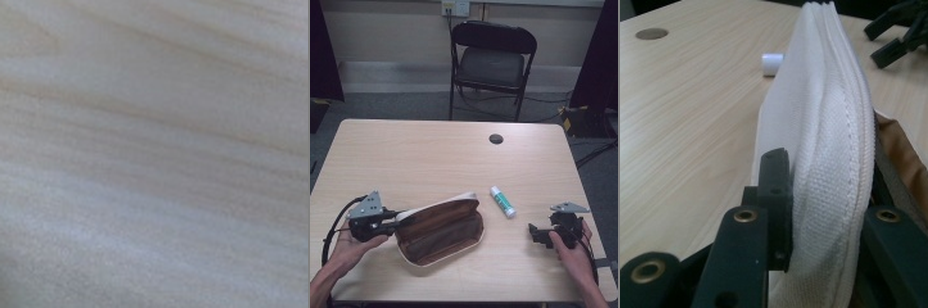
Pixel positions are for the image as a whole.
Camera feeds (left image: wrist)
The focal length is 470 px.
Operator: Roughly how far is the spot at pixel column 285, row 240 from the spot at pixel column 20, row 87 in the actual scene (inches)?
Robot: About 3.0 in
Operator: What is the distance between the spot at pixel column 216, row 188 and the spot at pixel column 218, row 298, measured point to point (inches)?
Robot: About 1.0 in
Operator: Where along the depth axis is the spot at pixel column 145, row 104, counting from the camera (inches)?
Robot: About 4.7 in
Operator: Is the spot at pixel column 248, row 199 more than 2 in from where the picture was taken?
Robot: Yes
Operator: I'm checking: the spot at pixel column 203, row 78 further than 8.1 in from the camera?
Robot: No
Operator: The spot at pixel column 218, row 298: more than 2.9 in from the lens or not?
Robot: Yes
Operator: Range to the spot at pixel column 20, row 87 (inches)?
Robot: About 4.7 in
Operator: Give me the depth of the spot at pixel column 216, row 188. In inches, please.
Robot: About 4.3 in
